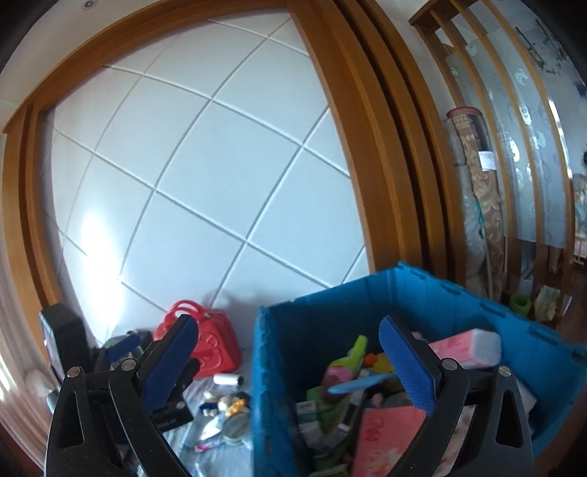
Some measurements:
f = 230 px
Ranking the spot at pixel (380, 348) and the spot at pixel (167, 120) by depth, the farther comes out as the spot at pixel (167, 120).
Ranking the spot at pixel (307, 374) and the spot at pixel (361, 135) by depth, the farther comes out as the spot at pixel (361, 135).
As the crow flies, the spot at pixel (361, 135) to the spot at pixel (175, 150) is 69.3 cm.
Between the spot at pixel (200, 126) and the spot at pixel (244, 361), the distance is 92.0 cm.
The distance from the camera to the spot at pixel (175, 150) is 72.5 cm.
The camera sees the spot at pixel (244, 361) at a depth of 78.9 cm.
Relative to the camera, the spot at pixel (200, 126) sits at a depth of 72.3 cm.
